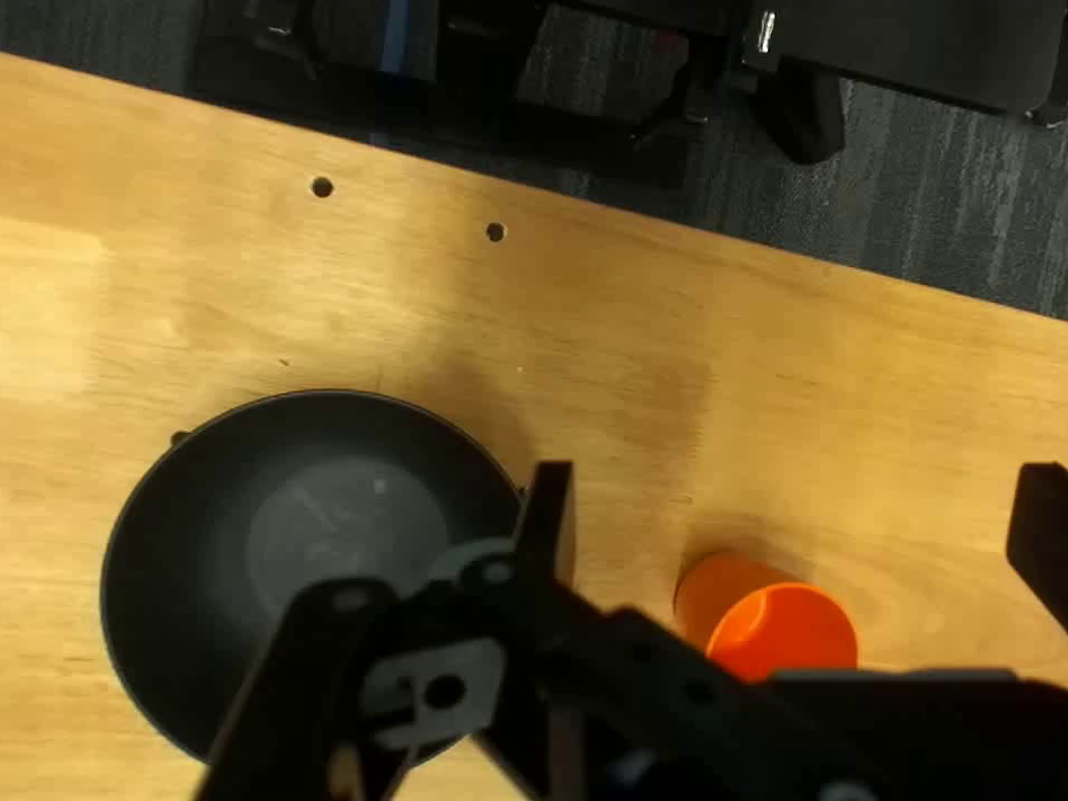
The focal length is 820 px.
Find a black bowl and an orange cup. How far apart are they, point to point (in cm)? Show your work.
Black bowl: pixel (327, 485), depth ≈ 39.3 cm
Orange cup: pixel (762, 621), depth ≈ 43.7 cm
Gap in the image plane ≈ 22.9 cm
Depth gap = 43.7 - 39.3 = 4.4 cm
Distance = √(gap in the image plane² + depth gap²) = √(22.9² + 4.4²) = 23.3 cm
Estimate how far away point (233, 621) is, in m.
0.38
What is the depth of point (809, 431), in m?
0.45
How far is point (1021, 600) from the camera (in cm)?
49.6
